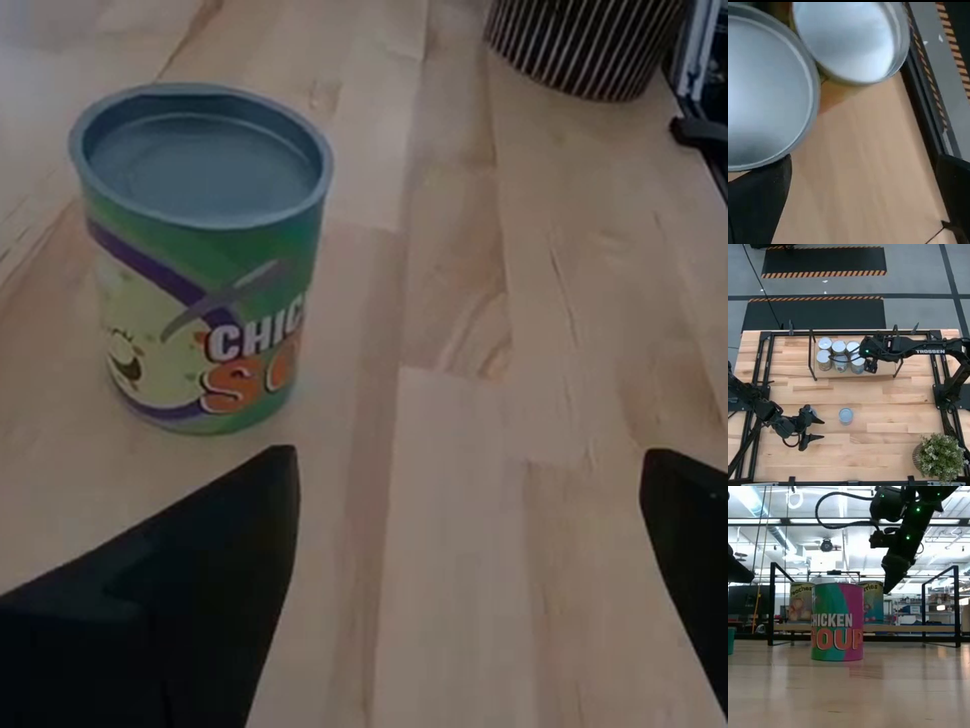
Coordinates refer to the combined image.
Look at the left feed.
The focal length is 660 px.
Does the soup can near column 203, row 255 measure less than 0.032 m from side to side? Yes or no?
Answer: No.
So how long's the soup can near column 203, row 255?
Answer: 0.104 m.
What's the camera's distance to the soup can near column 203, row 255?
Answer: 0.157 m.
